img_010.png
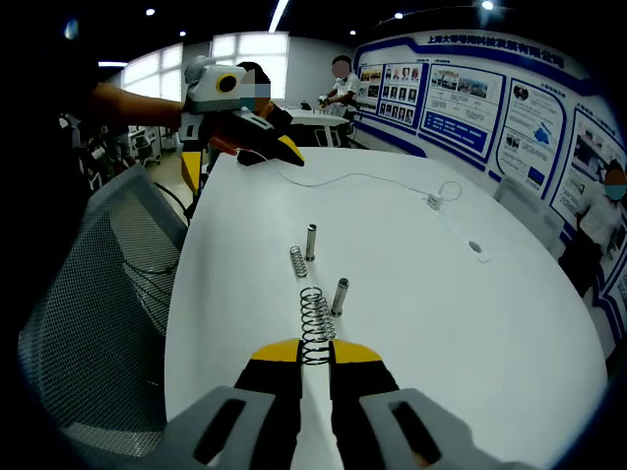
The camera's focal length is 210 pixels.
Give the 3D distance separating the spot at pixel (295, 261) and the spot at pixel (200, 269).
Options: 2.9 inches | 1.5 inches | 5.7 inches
5.7 inches
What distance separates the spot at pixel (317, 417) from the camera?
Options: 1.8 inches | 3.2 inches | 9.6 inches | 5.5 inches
5.5 inches
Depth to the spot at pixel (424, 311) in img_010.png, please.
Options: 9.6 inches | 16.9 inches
9.6 inches
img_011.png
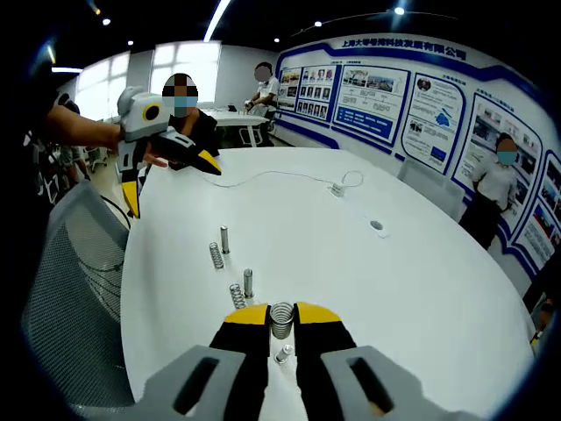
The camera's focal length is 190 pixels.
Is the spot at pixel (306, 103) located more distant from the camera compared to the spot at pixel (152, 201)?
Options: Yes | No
Yes
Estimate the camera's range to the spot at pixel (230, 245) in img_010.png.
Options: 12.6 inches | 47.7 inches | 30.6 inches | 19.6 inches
12.6 inches
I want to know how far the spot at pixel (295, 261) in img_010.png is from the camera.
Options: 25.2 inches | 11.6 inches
11.6 inches
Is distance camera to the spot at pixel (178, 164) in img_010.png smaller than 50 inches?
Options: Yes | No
No
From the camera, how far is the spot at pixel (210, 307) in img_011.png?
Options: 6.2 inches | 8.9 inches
8.9 inches
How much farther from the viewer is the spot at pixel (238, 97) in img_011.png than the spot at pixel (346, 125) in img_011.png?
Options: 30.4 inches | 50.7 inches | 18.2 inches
50.7 inches
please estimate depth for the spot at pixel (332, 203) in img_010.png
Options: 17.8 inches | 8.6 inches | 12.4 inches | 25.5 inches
17.8 inches
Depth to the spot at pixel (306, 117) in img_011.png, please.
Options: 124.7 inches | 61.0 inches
124.7 inches
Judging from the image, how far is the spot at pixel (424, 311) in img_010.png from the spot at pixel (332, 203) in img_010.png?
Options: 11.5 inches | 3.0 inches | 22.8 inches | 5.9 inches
11.5 inches
